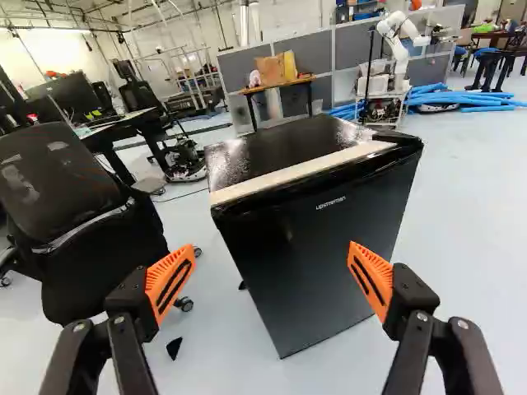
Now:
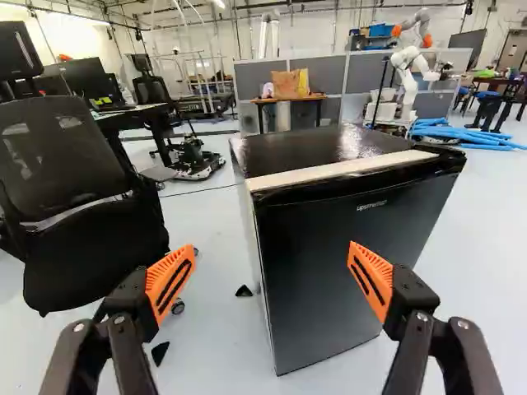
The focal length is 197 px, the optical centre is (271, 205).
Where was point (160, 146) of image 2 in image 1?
[154, 151]
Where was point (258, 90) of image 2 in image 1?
[244, 79]
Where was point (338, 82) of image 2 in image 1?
[326, 59]
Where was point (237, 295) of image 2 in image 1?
[240, 288]
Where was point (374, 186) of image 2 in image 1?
[330, 185]
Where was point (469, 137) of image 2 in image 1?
[469, 100]
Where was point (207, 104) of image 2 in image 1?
[198, 100]
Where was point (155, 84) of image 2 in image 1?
[141, 89]
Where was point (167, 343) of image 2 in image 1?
[180, 339]
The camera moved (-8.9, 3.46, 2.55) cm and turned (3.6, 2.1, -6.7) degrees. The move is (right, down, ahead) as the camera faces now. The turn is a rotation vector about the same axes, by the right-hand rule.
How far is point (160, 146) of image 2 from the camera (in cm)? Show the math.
Match in image 1: (154, 151)
Lens distortion: small
With the camera's turn undone = (154, 151) rotated by (-3.6, -2.1, 6.7) degrees = (153, 149)
Parallax in x = 153 − 160 = -7 px, too small to triangulate
Depth by eye ≈ 229.4 cm
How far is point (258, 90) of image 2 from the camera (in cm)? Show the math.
Match in image 1: (244, 79)
Lens distortion: small
With the camera's turn undone = (244, 79) rotated by (-3.6, -2.1, 6.7) degrees = (251, 93)
Parallax in x = 251 − 258 = -7 px, too small to triangulate
Depth by eye ≈ 294.6 cm
